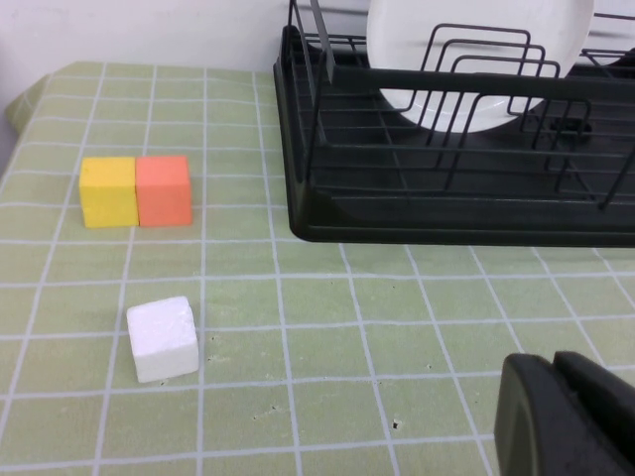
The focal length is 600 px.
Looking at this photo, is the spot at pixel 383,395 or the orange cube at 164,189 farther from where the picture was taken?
orange cube at 164,189
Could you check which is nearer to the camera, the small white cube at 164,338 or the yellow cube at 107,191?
small white cube
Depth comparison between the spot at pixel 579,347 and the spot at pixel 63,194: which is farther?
spot at pixel 63,194
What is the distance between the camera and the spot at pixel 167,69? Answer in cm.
63.0
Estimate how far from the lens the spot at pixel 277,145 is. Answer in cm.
53.1
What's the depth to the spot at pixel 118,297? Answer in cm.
37.4
